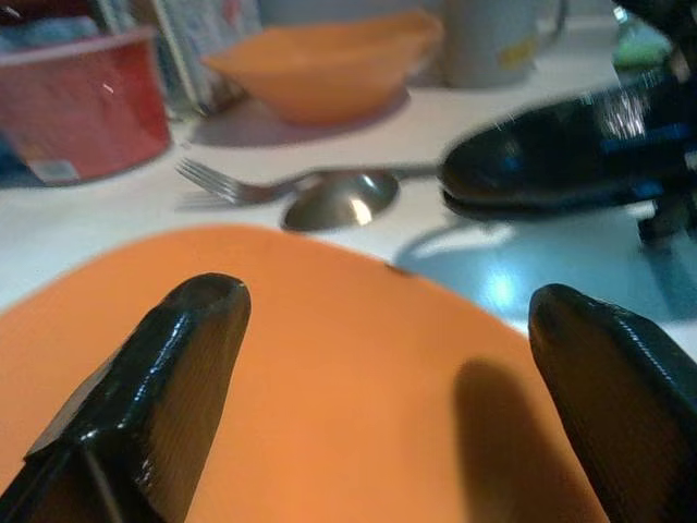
Report the depth value at point column 522, row 81.
A) 85.8 centimeters
B) 38.6 centimeters
C) 57.5 centimeters
Answer:
B)
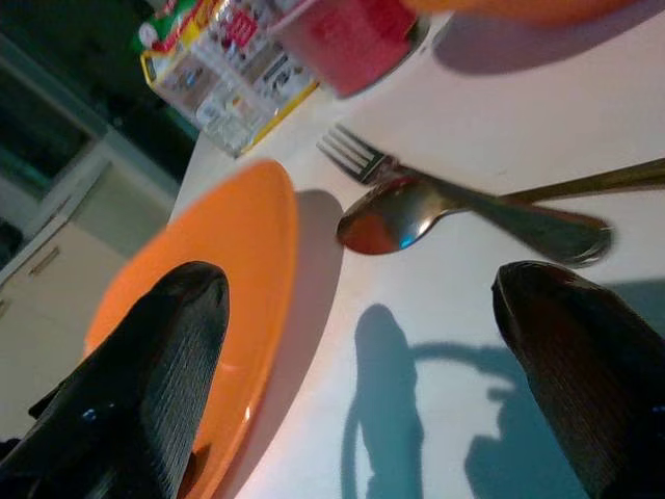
Report the depth value at point column 590, row 327.
A) 12.7 centimeters
B) 6.7 centimeters
C) 45.6 centimeters
D) 24.1 centimeters
Answer:
B)
